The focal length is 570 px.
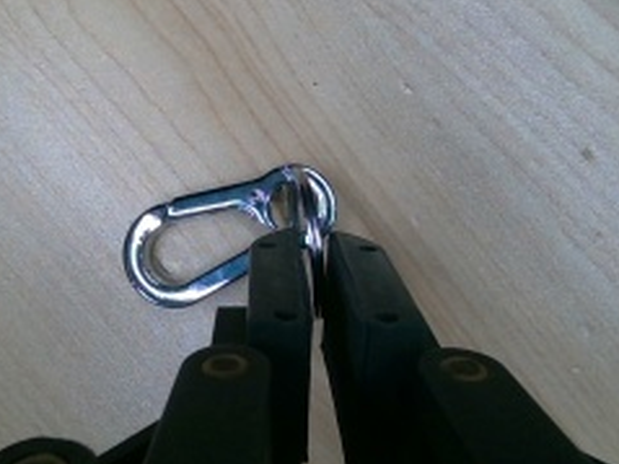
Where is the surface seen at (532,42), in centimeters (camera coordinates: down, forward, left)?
(-3.9, 12.3, -4.6)

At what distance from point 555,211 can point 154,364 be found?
0.095m

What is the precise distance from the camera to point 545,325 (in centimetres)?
12.5

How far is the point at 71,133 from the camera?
12.5 centimetres

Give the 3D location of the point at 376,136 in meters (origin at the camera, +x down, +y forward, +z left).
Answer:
(-0.021, 0.124, -0.014)

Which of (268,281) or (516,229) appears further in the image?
(516,229)

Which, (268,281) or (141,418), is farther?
(141,418)

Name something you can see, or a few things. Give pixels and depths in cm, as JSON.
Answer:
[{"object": "silver carabiner clip", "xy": [203, 234], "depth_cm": 12.5}]

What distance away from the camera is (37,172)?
12.5cm

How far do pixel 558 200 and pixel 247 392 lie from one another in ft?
0.287

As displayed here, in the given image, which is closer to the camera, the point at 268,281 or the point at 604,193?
the point at 268,281

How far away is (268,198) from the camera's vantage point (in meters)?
0.119

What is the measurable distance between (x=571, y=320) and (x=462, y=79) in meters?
0.057

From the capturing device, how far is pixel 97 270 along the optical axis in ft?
0.413

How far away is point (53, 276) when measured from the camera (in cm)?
12.6

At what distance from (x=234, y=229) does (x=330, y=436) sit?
0.052 m

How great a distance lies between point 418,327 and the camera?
0.252 ft

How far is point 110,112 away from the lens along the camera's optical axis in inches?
4.90
